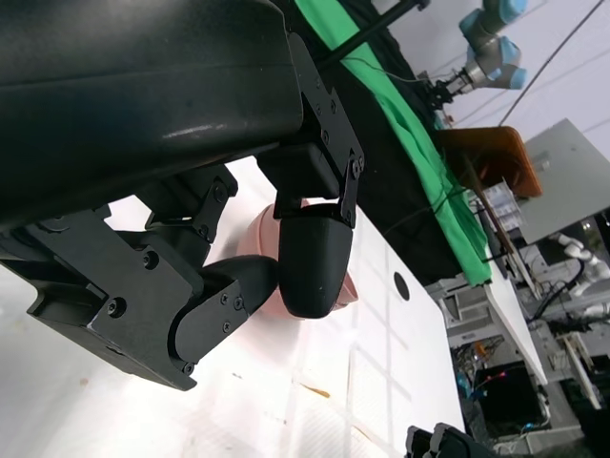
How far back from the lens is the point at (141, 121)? Depth: 6.1 cm.
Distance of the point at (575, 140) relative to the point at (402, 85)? About 90.0 cm.
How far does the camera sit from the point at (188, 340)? The camera is 10.2 cm from the point at (188, 340).
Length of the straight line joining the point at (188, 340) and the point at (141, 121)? Just about 6.3 cm.
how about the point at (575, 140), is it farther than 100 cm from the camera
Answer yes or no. yes
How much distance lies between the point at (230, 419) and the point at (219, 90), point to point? I get 28.6 cm.
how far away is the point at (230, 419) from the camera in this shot Around 29.3 cm.
